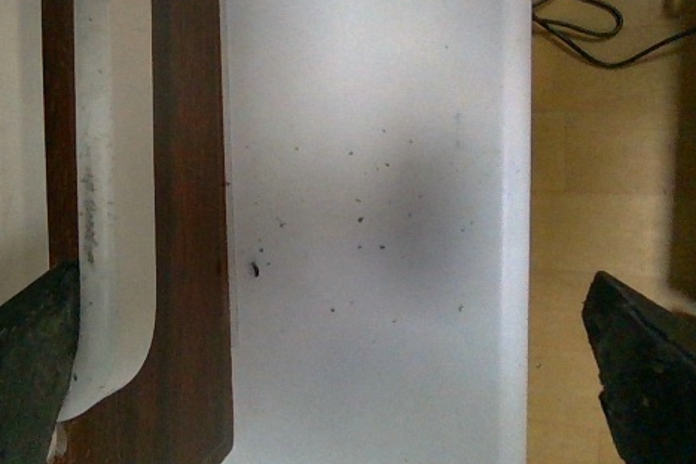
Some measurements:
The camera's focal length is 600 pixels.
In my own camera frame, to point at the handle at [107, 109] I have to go up.
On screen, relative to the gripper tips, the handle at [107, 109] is higher.
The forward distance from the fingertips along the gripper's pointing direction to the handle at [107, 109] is 7 mm.
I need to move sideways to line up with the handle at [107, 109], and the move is 37 mm to the left.
